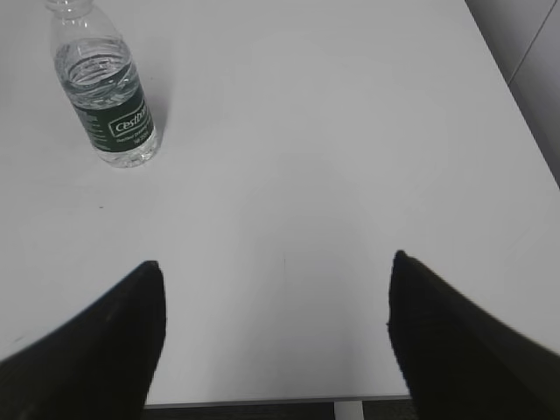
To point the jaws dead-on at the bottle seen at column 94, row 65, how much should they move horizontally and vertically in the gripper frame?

left by 0.134 meters, then up by 0.027 meters

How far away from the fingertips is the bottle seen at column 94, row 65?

0.276 meters

